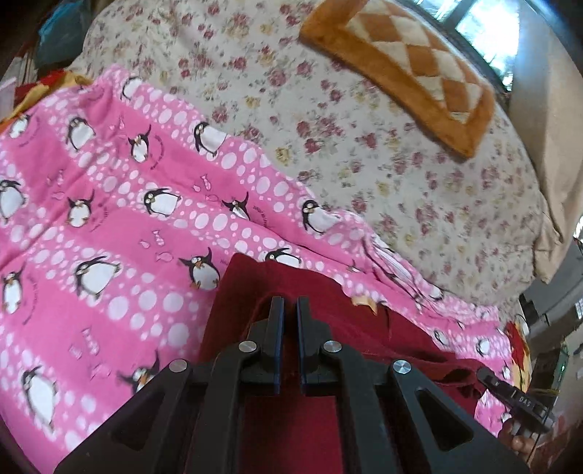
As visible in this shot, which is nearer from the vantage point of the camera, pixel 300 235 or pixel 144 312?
pixel 144 312

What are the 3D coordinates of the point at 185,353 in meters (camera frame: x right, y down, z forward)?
(-0.091, 0.093, 0.160)

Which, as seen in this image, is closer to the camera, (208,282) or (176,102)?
(208,282)

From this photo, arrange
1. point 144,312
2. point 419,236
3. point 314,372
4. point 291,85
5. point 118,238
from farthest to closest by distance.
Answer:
point 419,236 → point 291,85 → point 118,238 → point 144,312 → point 314,372

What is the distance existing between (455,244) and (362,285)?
0.263 m

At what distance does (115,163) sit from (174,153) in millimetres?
92

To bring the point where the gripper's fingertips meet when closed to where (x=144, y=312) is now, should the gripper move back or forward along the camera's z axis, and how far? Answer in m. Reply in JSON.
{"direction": "forward", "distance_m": 0.032}

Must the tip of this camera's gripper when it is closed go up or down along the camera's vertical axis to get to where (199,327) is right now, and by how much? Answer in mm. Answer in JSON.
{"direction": "down", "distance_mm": 42}

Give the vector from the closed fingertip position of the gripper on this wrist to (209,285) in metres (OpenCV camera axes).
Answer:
(-0.086, 0.008, 0.092)

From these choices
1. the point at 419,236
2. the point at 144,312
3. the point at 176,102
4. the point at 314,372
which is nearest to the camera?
the point at 314,372

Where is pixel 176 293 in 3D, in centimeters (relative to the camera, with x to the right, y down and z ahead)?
(-11.2, 4.8, 19.5)

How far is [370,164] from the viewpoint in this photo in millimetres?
335

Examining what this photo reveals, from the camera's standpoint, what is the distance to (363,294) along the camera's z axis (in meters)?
0.335

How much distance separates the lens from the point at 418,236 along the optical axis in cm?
36.9

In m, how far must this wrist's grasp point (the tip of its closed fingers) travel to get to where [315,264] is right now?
0.204

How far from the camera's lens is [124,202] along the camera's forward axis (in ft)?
0.764

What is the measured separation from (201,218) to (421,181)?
0.389m

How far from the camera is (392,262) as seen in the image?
0.340 meters

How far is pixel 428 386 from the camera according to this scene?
0.053m

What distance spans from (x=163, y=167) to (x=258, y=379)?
0.316m

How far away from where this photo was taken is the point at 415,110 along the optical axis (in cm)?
29.1

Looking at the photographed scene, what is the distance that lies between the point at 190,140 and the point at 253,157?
0.313 ft

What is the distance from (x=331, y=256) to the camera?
1.109 feet

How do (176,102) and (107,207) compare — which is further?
(176,102)

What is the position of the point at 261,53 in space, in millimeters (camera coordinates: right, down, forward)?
(-50, -314, 267)

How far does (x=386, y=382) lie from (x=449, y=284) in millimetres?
459

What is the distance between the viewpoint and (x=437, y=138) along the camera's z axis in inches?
12.62
